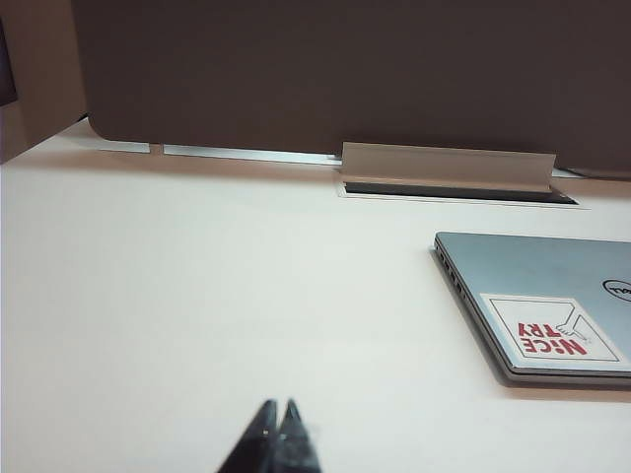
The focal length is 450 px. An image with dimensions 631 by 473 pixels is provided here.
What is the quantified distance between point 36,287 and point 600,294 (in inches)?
20.94

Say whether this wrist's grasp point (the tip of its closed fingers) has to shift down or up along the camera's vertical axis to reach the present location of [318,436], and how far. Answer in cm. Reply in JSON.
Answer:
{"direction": "down", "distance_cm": 9.1}

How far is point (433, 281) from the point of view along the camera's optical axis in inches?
18.69

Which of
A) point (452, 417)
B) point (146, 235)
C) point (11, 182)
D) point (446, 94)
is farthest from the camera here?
point (446, 94)

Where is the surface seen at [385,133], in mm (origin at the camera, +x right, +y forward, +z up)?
(105, 771, 180)

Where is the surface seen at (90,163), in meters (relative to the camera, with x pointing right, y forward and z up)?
(-0.377, 0.725, 0.120)

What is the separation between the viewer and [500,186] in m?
0.77

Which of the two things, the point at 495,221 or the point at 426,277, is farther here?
the point at 495,221

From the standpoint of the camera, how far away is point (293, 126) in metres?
0.76

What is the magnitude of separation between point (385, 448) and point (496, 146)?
641 mm

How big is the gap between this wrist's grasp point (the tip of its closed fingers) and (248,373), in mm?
253

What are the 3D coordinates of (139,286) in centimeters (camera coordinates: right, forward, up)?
(-17.5, 42.6, -4.6)

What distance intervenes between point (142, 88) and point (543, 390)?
0.70 meters

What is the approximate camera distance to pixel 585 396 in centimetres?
33.9

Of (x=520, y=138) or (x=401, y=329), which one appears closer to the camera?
(x=401, y=329)

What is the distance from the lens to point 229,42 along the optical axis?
0.69m

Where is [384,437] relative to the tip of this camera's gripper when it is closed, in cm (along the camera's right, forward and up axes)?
(4.9, 19.9, -9.3)

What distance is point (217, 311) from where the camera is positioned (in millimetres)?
400

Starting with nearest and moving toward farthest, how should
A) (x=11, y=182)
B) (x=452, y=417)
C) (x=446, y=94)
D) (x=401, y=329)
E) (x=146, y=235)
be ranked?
(x=452, y=417) → (x=401, y=329) → (x=146, y=235) → (x=11, y=182) → (x=446, y=94)

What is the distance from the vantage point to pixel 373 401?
320 millimetres

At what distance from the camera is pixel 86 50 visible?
0.70m

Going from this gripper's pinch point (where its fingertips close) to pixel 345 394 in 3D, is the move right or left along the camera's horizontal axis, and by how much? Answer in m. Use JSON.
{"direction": "right", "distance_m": 0.025}

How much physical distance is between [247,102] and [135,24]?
197 millimetres

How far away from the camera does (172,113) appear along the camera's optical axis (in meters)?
0.75

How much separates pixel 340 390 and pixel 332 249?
0.22 meters

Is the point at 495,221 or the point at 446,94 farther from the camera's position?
the point at 446,94

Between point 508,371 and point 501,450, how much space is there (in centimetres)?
6.6
